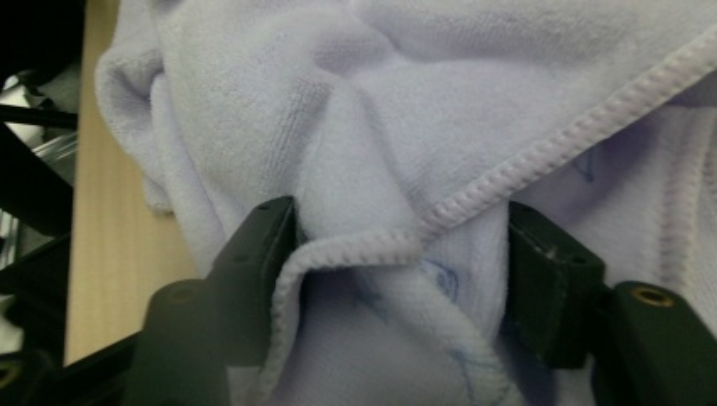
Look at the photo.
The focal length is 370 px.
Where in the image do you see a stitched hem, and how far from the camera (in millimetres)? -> x=543, y=156, 75 millimeters
